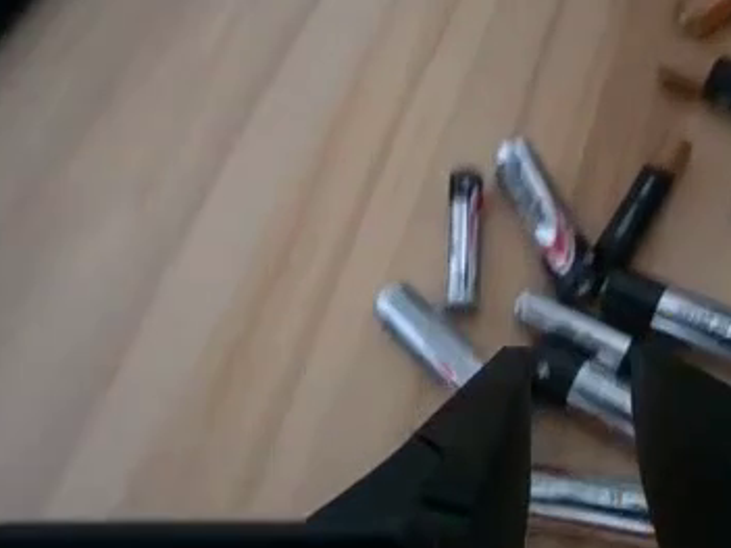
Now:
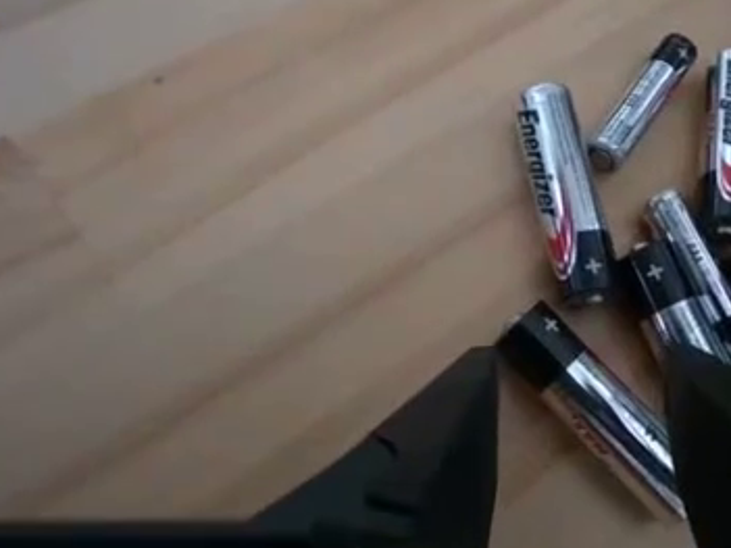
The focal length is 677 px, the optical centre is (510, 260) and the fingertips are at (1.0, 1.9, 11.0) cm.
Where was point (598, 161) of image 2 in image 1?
[459, 312]
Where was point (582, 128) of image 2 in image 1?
[431, 301]
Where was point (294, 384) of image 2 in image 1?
out of view
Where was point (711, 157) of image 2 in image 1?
[535, 245]
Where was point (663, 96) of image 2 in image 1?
[474, 226]
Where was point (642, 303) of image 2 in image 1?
[555, 396]
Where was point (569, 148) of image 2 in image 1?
[428, 326]
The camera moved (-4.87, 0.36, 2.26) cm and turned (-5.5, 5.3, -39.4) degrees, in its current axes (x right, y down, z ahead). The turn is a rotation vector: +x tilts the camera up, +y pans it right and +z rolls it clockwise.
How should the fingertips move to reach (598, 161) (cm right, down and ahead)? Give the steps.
In image 1: (459, 312)
Lens distortion: small
Corrected for the turn = (459, 312) rotated by (5.5, -5.3, 39.4) degrees = (400, 186)
Disparity in x = 400 − 598 = -198 px
Pixels from centre = 400 − 510 = -110 px
Depth = (focal length × move right − pixels from centre × move ahead) / disparity = (677 × (-4.87) − (-110) × 2.26) / (-198) = (-3296.99 − (-248.6)) / (-198) = -3048.39 / (-198) = 15.4 cm
Right of the camera = (x − centre x) × depth / focal length = (598 − 510) × 15.4 / 677 = 2.0 cm
Down from the camera = (y − centre y) × depth / focal length = (161 − 260) × 15.4 / 677 = -2.3 cm
From the fingertips = (right, down, depth) − fingertips = (2.0, -2.3, 15.4) − (1.0, 1.9, 11.0) = (1.0, -4.2, 4.4) cm
Between the fingers? no
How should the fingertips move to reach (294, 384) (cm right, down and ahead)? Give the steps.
In image 1: out of view, so can't triangulate
Depth by eye ≈ 12.8 cm
Right of the camera = (x − centre x) × depth / focal length = (294 − 510) × 12.8 / 677 = -4.1 cm
Down from the camera = (y − centre y) × depth / focal length = (384 − 260) × 12.8 / 677 = 2.3 cm
From the fingertips = (right, down, depth) − fingertips = (-4.1, 2.3, 12.8) − (1.0, 1.9, 11.0) = (-5.1, 0.4, 1.8) cm
Between the fingers? no
